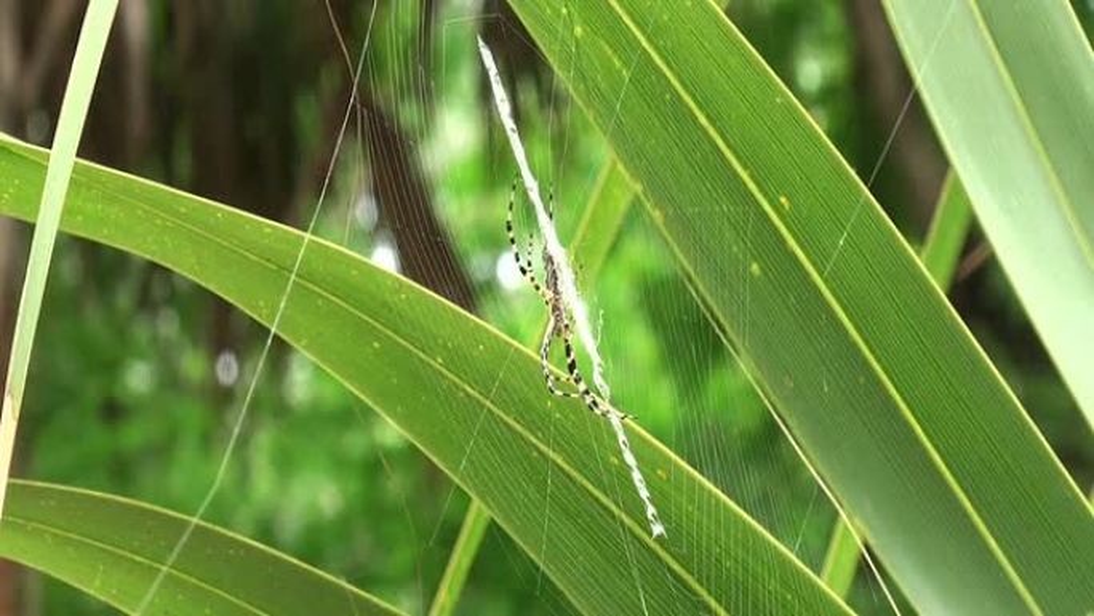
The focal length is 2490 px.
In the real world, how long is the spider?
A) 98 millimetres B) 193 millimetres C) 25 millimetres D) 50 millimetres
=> D) 50 millimetres
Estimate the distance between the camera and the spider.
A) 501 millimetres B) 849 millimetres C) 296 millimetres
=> A) 501 millimetres
